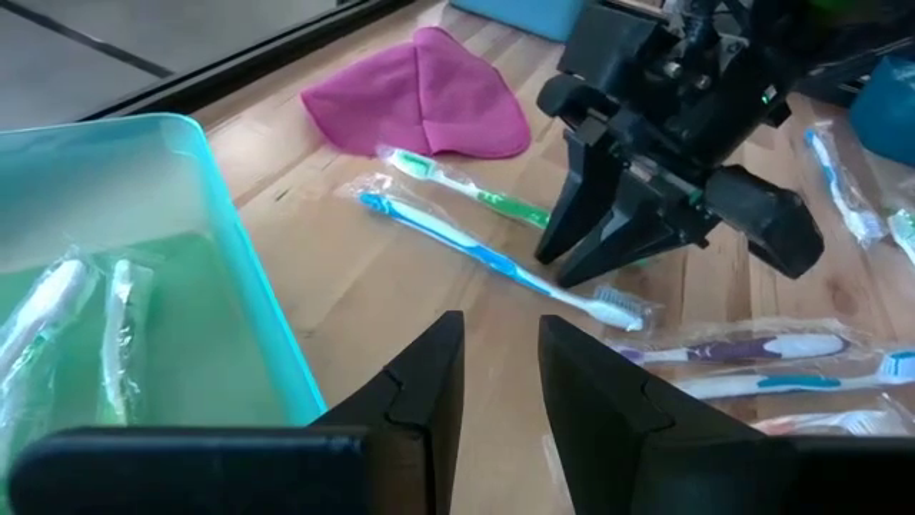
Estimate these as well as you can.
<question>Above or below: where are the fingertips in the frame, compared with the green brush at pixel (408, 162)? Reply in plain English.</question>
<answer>In the frame, the fingertips are below the green brush at pixel (408, 162).</answer>
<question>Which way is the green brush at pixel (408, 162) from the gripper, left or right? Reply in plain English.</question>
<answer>With the gripper as reference, the green brush at pixel (408, 162) sits to the left.</answer>
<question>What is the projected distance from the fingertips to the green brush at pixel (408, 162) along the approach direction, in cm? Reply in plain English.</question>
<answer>Looking down the gripper's axis, the fingertips are behind the green brush at pixel (408, 162) by 23.3 cm.</answer>
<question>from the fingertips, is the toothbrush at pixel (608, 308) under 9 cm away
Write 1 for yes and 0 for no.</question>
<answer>0</answer>
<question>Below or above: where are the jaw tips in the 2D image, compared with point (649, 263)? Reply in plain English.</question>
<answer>The jaw tips appear below point (649, 263) in the 2D image.</answer>
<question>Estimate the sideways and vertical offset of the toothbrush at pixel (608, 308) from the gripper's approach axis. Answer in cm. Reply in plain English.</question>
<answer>The sideways and vertical offset from the gripper's axis to the toothbrush at pixel (608, 308) is 7.6 cm to the right and 6.3 cm down.</answer>
